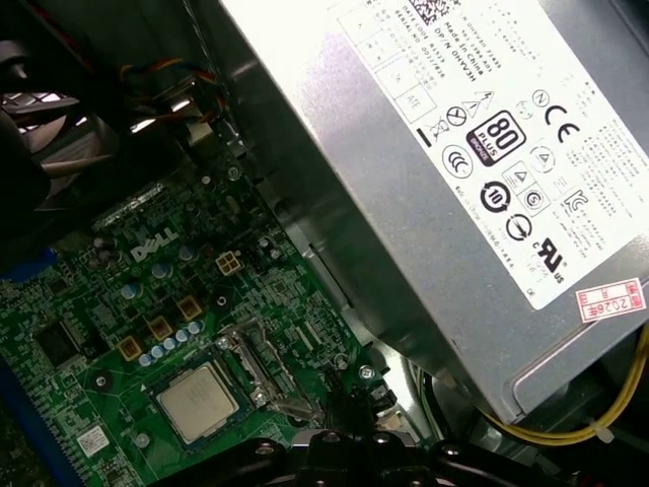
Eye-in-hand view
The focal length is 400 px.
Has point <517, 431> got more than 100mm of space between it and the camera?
yes
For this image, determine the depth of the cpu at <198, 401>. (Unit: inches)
I'd estimate 8in.
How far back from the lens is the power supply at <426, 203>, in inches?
Its depth is about 3in.
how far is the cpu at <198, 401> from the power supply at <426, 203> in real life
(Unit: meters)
Around 0.17m, point to point.
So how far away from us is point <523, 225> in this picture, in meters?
It's 0.08m away.
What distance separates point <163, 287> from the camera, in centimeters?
21cm from the camera.
